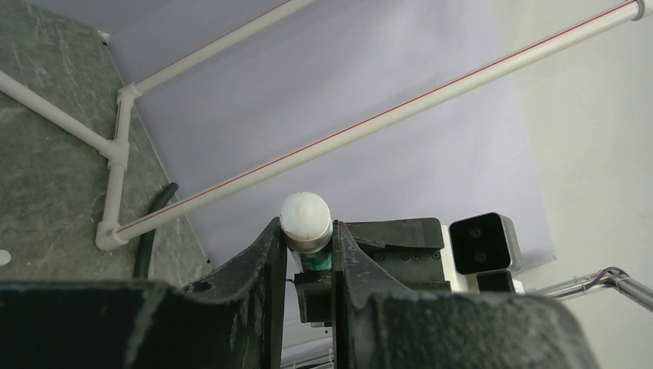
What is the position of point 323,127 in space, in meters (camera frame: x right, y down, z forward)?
(-0.005, -0.147, 0.837)

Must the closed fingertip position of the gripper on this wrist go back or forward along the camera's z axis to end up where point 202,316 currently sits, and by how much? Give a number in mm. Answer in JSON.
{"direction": "back", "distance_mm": 104}

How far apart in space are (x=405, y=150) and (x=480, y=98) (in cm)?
22.3

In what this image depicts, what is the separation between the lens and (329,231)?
13.6 cm

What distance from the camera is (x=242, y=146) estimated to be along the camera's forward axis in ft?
2.811

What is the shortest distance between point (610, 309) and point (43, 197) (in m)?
1.364

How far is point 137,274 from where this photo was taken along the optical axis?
0.612 m

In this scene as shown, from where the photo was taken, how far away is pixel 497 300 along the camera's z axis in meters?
0.033

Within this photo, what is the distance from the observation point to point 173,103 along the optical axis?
0.850 m

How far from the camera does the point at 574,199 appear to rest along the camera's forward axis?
90.7cm

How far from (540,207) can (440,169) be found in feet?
0.975

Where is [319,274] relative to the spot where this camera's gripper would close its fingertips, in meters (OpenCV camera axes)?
(0.003, 0.026, 0.015)

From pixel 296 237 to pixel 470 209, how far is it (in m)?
0.853

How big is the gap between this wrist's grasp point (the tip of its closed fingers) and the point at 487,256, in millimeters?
158

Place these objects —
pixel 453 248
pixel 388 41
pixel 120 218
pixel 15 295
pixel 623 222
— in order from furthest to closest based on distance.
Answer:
1. pixel 623 222
2. pixel 388 41
3. pixel 120 218
4. pixel 453 248
5. pixel 15 295

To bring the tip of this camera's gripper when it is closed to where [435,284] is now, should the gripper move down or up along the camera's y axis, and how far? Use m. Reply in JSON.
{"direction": "down", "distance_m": 0.048}

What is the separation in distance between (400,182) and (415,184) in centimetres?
3.9

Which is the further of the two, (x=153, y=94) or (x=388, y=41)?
(x=153, y=94)

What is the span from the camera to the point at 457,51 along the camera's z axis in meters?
0.791

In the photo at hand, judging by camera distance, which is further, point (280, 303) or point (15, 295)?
point (280, 303)

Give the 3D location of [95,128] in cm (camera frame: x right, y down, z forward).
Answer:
(-46.3, -11.6, 66.2)

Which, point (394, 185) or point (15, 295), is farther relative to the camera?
point (394, 185)

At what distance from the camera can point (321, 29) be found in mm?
793

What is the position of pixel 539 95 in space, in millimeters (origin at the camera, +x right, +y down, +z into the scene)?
(551, -235, 849)

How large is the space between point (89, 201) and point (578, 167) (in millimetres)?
1147

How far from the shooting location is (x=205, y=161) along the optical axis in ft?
2.860

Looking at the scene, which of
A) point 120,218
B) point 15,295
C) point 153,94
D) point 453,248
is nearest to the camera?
point 15,295
